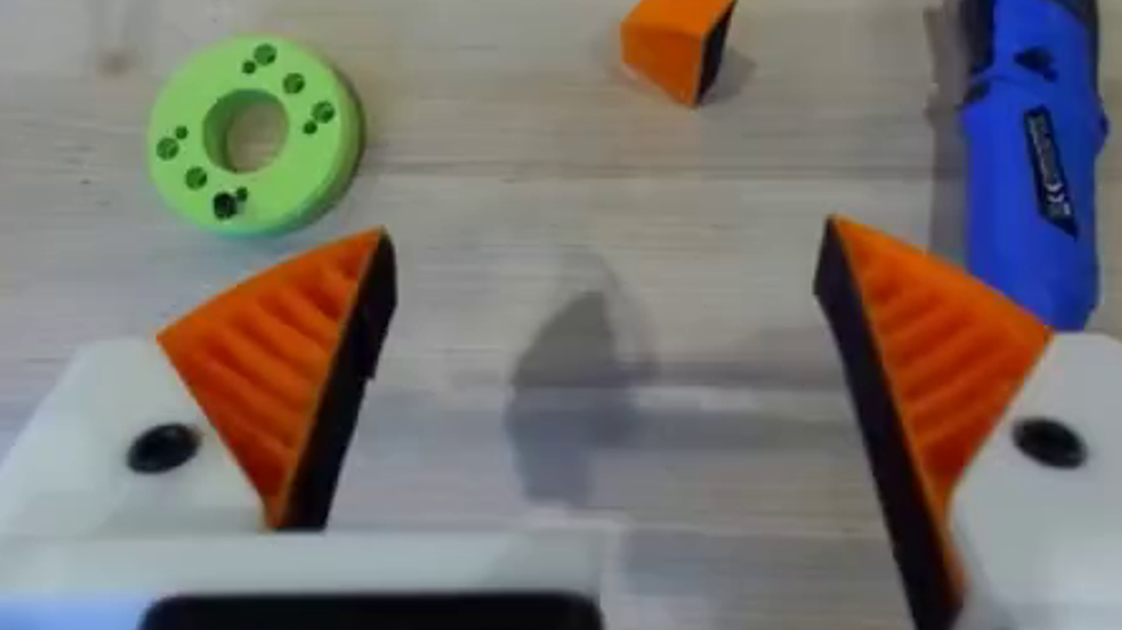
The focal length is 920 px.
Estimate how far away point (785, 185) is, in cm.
40.3
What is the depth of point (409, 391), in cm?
39.2
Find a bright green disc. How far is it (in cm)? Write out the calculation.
Pixel: (253, 69)
Endpoints: (147, 136), (361, 136)
Apparent size = 361 - 147 = 214 px
Actual size ~ 9.2 cm
Distance from the camera = focal length * actual size / apparent size = 920 * 9.2 / 214 = 39.6 cm
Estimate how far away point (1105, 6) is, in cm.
41.3
